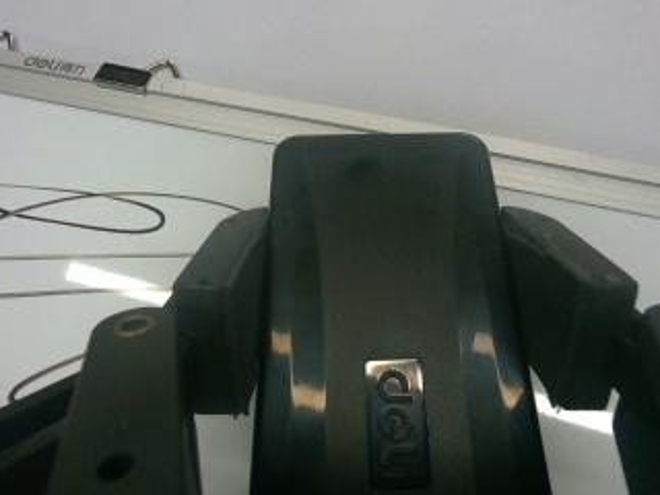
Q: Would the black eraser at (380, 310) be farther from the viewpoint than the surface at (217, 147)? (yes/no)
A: No.
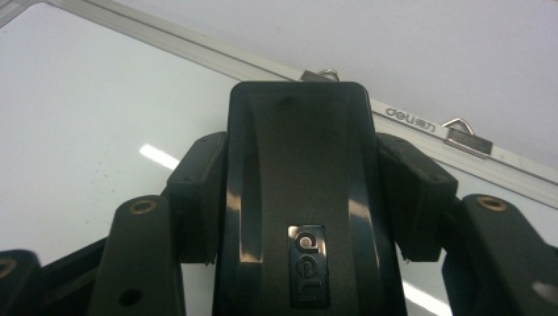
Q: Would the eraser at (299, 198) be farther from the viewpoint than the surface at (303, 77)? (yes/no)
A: No.
